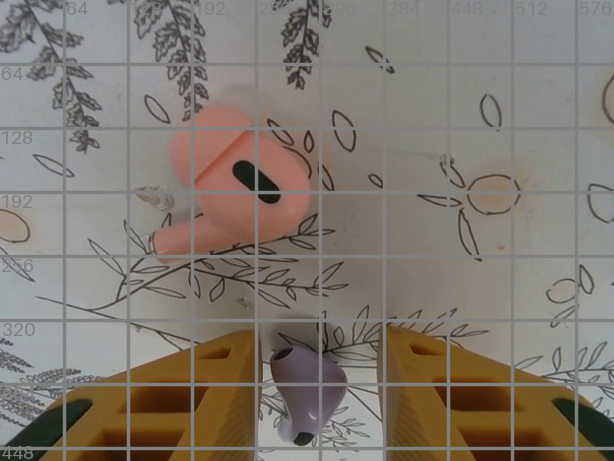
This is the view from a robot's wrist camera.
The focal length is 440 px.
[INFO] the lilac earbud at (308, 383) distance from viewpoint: 3.3 in
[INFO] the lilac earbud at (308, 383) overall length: 0.7 in
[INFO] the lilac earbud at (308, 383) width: 0.5 in
